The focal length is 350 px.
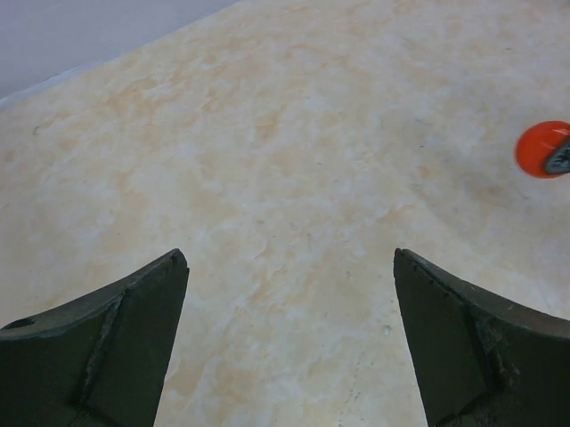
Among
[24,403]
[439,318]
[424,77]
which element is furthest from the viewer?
[424,77]

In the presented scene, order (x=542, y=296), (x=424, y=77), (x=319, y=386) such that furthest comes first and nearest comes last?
(x=424, y=77)
(x=542, y=296)
(x=319, y=386)

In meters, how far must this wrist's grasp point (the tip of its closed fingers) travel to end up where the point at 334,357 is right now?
0.23

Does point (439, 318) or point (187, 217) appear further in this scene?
point (187, 217)

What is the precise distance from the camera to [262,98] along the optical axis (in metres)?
0.48

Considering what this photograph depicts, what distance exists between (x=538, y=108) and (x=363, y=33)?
0.27 metres

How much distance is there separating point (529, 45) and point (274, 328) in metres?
0.55

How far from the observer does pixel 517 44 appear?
1.703 feet

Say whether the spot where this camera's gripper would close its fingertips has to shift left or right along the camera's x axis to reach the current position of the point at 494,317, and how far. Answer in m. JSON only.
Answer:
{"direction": "right", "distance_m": 0.047}

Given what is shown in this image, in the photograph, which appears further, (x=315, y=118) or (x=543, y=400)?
(x=315, y=118)

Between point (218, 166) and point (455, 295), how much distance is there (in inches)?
14.67

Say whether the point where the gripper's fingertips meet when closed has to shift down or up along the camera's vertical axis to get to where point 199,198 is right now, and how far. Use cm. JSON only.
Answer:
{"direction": "up", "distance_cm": 3.7}

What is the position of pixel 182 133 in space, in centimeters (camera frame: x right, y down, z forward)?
(-14.2, -10.6, 46.0)

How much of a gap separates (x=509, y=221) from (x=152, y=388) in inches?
16.17

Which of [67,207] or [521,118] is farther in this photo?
[521,118]

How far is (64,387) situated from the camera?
0.07 metres

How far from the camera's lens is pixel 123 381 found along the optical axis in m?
0.09

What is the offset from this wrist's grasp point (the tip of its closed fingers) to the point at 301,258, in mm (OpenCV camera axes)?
(12, 29, 231)

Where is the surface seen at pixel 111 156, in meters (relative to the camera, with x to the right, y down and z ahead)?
(-0.230, -0.075, 0.447)

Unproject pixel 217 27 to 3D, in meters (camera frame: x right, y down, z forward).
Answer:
(-0.115, -0.300, 0.553)

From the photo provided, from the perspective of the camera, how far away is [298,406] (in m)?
0.32

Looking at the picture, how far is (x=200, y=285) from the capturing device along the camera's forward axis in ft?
1.21

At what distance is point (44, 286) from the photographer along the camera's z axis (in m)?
0.37

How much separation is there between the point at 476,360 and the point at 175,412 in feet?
1.04

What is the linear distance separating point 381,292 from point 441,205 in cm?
12.8

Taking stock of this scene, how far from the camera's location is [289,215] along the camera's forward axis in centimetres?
40.3

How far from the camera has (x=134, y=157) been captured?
0.45 m
